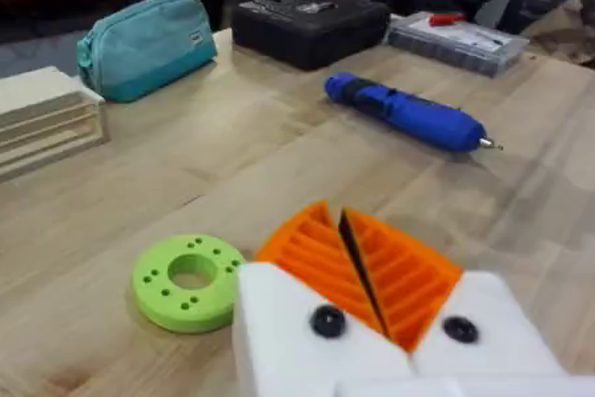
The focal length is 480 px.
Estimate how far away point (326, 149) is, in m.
0.556
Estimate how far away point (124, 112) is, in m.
0.603
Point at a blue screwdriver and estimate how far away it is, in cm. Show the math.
Position in the image: (425, 119)
Edges: (325, 87), (499, 145)
Size in the image = √((499 − 325)² + (145 − 87)²) = 183 px
Actual size ≈ 22.0 cm
Distance from the camera = focal length × actual size / size in the image = 480 × 22.0 / 183 = 57.7 cm
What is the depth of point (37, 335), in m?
0.339
